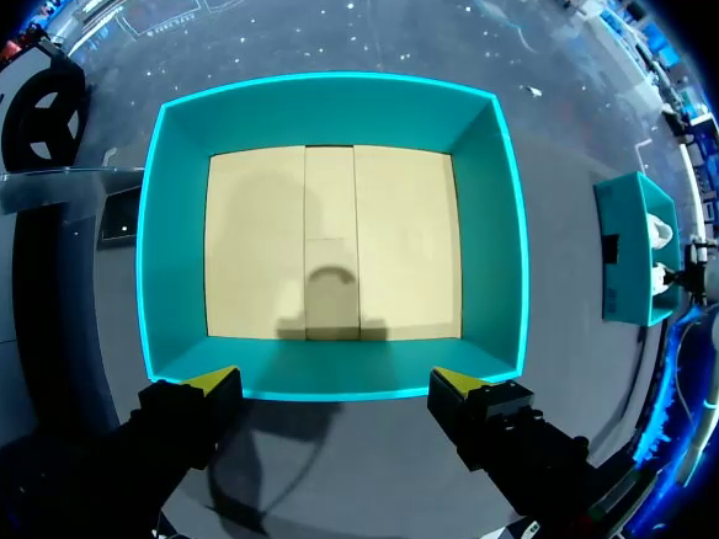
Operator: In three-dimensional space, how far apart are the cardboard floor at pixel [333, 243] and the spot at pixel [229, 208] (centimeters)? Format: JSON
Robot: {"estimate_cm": 15.2}
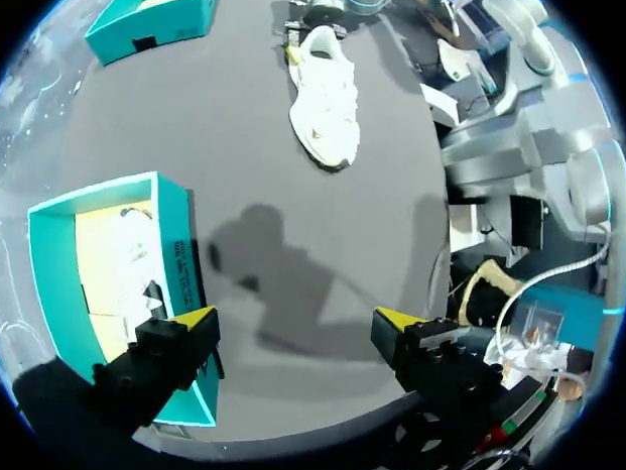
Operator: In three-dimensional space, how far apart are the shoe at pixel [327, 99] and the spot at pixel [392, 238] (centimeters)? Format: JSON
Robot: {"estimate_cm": 30.8}
